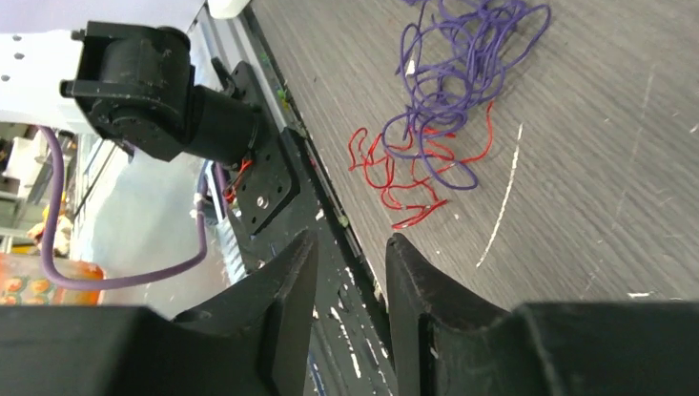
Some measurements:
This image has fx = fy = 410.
**does point (671,124) exceed 9 cm in distance from the camera
Answer yes or no.**
yes

**Which is the more faraway one, point (330,15) or point (94,115)?**
point (330,15)

**In the actual world, point (569,62) is how far from point (330,15), in cm? No need to be exact.**
23 cm

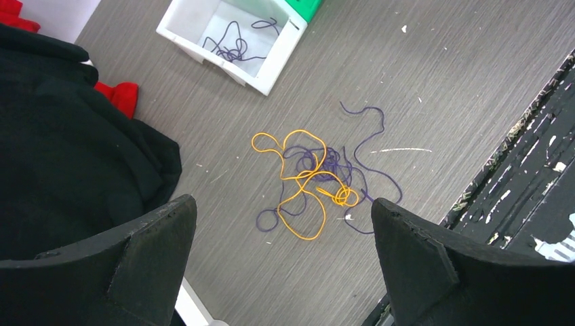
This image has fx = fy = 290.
**does point (120,278) exceed 10 cm in distance from the camera
Answer yes or no.**
no

**Which is the more faraway one, point (563,192) or point (388,212)?**
point (563,192)

**In the actual world, point (176,249) is how far from point (146,216), in cm? No need to be exact.**
2 cm

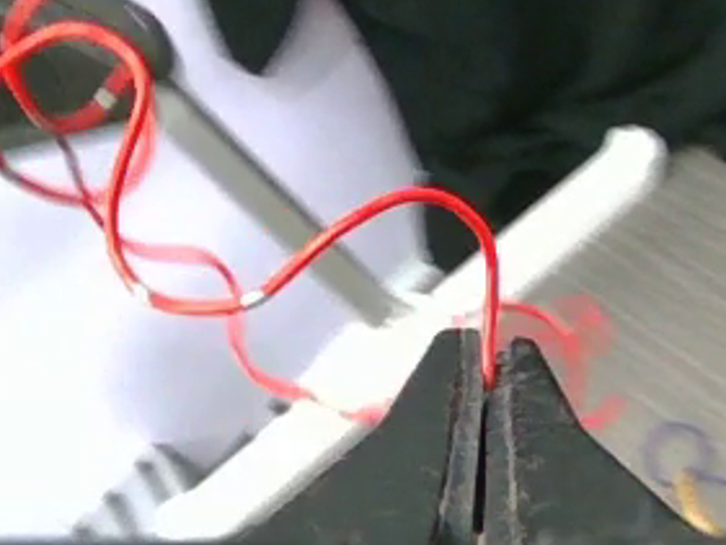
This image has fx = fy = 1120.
**does point (223,58) exceed 33 cm in distance from the camera
Answer yes or no.**
yes

**Which is the more faraway one, point (404,285) or point (670,220)?**
point (404,285)

**In the actual world, point (223,58) is how far from point (264,448), in cm? No need to be exact.**
24 cm

